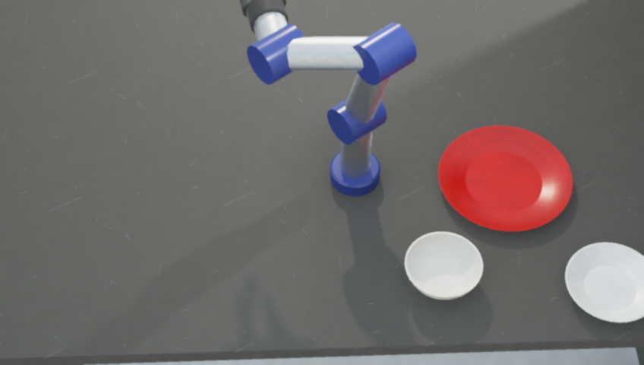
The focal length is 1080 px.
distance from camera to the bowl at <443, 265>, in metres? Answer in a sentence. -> The z-distance from the camera to the bowl at <443, 265> is 1.9 meters.
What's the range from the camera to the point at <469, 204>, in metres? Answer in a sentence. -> Along the camera's viewing axis, the point at <469, 204> is 2.0 meters out.
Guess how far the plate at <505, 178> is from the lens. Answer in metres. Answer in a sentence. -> The plate at <505, 178> lies at roughly 2.1 meters from the camera.
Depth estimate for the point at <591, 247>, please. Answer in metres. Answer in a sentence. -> Measured from the camera, the point at <591, 247> is 1.9 meters away.
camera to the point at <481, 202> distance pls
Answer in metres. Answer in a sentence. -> The camera's distance to the point at <481, 202> comes out to 2.0 meters.
